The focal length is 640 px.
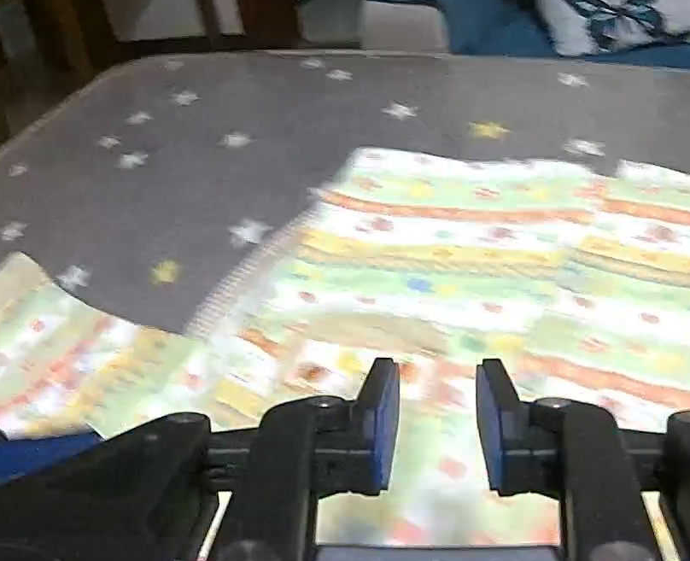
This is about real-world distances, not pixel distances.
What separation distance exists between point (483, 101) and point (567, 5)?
3.253ft

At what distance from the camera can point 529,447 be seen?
9.3 centimetres

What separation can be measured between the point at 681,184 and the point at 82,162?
51.1 cm

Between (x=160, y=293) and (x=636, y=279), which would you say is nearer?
(x=636, y=279)

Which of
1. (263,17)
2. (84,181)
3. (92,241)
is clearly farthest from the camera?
(263,17)

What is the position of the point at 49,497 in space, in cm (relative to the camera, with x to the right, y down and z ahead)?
(-3.6, 2.6, 6.8)

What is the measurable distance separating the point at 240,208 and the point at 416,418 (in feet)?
0.739

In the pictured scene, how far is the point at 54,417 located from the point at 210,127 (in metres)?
0.324

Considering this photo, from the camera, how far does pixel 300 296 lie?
1.177 ft

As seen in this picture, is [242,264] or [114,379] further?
[242,264]

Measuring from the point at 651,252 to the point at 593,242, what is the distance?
34 millimetres

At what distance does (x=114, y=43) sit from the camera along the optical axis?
2.867m

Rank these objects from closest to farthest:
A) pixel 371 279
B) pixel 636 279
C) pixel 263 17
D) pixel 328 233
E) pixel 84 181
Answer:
pixel 636 279
pixel 371 279
pixel 328 233
pixel 84 181
pixel 263 17

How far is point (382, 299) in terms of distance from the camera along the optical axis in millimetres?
344

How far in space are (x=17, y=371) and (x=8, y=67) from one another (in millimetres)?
4211

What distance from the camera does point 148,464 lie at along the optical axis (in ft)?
0.268

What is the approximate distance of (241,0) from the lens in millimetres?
2399

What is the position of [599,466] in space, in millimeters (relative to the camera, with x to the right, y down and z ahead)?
(32, 25, 76)

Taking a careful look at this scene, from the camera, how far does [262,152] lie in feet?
1.642

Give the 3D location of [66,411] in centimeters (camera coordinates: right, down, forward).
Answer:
(-15.3, 7.3, 32.0)

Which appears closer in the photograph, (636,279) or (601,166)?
(636,279)

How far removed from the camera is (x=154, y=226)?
1.467ft

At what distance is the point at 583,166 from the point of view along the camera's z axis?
0.381 metres
